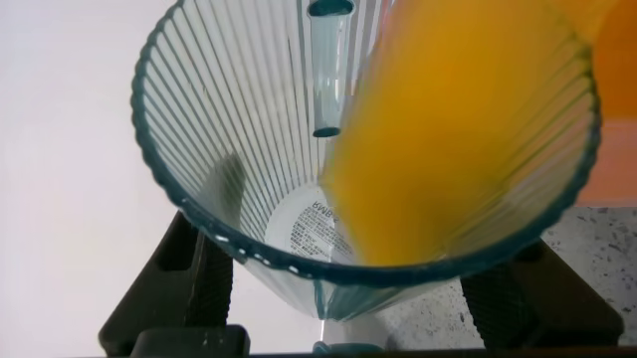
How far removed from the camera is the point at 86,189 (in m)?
0.324

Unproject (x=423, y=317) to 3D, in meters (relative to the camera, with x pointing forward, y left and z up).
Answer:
(0.315, -0.110, -0.138)

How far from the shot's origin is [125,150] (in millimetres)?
319

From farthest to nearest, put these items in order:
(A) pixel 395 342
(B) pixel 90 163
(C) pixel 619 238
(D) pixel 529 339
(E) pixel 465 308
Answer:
(A) pixel 395 342 > (B) pixel 90 163 > (E) pixel 465 308 > (C) pixel 619 238 > (D) pixel 529 339

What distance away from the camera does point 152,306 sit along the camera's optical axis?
2.66 inches

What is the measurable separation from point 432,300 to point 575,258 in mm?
149

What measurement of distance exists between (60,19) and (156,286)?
0.325m

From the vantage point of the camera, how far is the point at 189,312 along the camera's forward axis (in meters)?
0.067

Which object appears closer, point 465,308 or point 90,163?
point 465,308

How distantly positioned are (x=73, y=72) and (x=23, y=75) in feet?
0.143

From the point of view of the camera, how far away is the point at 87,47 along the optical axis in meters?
0.286

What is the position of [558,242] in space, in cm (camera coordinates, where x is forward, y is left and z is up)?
(17.6, -13.6, -3.6)

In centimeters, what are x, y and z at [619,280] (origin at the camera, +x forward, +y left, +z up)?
(15.3, -14.8, -5.0)

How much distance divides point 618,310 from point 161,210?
1.252 ft

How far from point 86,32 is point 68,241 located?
0.214 m

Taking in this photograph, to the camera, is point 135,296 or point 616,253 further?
point 616,253

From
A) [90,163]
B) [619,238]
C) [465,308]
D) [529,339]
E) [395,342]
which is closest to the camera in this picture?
[529,339]

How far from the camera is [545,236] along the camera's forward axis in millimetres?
182

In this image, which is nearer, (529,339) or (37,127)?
(529,339)

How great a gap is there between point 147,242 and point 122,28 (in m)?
0.227

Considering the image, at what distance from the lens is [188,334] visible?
6.0 centimetres

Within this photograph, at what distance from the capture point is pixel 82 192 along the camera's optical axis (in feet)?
1.062

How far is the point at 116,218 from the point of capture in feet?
1.138
